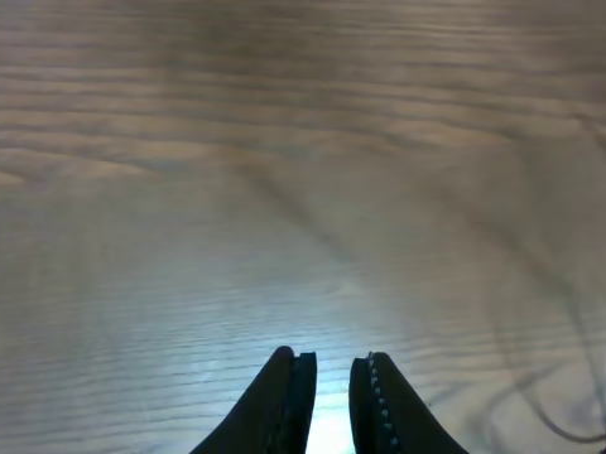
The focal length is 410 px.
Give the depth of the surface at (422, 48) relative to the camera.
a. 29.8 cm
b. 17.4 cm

a

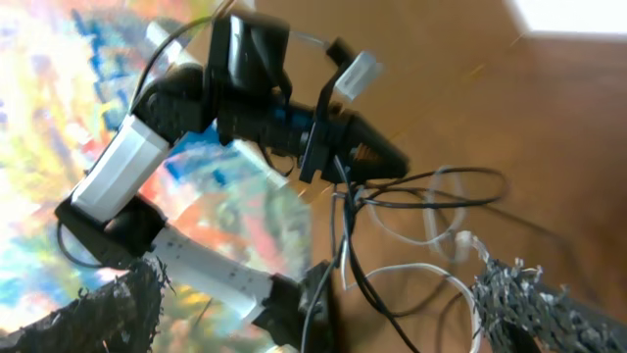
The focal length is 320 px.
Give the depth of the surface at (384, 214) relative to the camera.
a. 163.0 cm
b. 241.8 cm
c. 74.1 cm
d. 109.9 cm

c

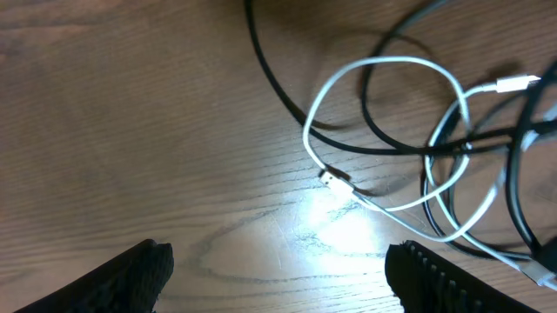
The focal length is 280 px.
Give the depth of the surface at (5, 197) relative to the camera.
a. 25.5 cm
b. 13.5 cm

a

